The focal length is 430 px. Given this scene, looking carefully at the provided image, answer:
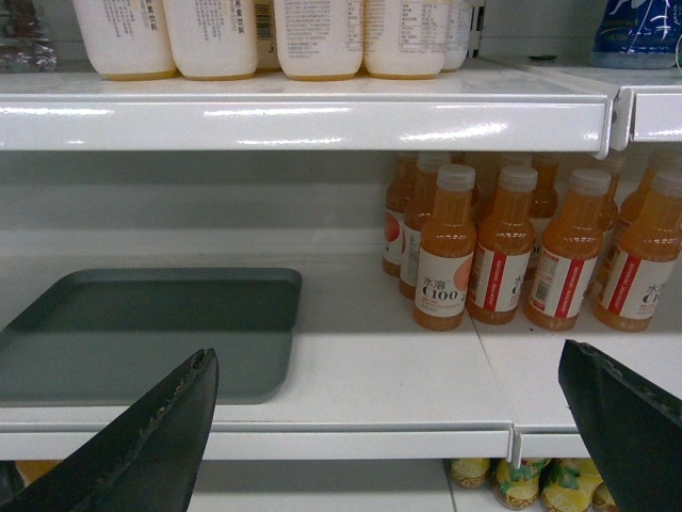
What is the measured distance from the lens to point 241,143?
26.0cm

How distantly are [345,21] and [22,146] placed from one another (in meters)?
0.222

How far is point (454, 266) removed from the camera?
47.7cm

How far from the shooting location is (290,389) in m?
0.434

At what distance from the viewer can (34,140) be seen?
256 millimetres

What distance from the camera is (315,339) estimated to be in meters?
0.504

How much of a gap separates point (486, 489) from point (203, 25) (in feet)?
2.232

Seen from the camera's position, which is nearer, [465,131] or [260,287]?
[465,131]

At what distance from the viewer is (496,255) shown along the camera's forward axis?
494 mm

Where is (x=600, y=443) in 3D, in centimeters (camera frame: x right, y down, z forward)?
(5.1, 3.6, 8.7)

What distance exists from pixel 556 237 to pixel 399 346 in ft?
0.718

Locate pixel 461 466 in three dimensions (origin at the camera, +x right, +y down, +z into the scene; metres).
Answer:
(0.164, 0.295, 0.621)

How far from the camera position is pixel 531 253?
0.534 metres

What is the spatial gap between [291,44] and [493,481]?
24.77 inches

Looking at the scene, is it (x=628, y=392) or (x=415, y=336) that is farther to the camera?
(x=415, y=336)

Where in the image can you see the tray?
(150, 332)

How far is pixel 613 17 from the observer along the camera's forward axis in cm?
40.8

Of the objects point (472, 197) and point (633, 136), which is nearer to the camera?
point (633, 136)
